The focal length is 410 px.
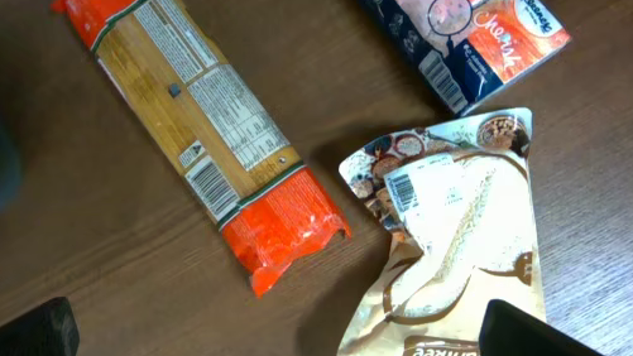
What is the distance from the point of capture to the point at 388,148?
29.6 centimetres

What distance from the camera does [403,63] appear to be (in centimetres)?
33.5

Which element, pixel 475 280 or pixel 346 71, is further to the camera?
pixel 346 71

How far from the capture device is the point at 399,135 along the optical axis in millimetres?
298

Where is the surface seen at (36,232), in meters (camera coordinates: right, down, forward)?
(-0.244, 0.048, 0.335)

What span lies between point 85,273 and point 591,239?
402mm

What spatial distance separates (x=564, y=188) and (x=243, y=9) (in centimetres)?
29.2

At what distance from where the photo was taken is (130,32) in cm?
30.9

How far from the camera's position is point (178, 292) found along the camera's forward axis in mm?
329

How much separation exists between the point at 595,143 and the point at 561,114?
33 mm

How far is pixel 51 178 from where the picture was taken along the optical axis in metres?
0.337

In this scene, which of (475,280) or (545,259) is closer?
(475,280)

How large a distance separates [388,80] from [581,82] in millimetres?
146

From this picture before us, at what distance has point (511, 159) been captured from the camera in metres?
0.299

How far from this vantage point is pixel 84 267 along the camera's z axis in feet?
1.089

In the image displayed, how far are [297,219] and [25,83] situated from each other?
27.7 cm

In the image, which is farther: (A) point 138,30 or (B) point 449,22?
(A) point 138,30

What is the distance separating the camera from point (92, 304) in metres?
0.330

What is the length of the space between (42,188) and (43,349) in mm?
320

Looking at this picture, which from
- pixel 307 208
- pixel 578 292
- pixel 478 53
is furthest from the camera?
pixel 578 292

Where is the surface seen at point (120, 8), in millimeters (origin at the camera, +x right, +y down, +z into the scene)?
(-156, -135, 309)

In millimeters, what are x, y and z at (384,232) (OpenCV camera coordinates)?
(52, 43, 327)

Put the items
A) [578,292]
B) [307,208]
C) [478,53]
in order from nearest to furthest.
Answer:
[478,53]
[307,208]
[578,292]
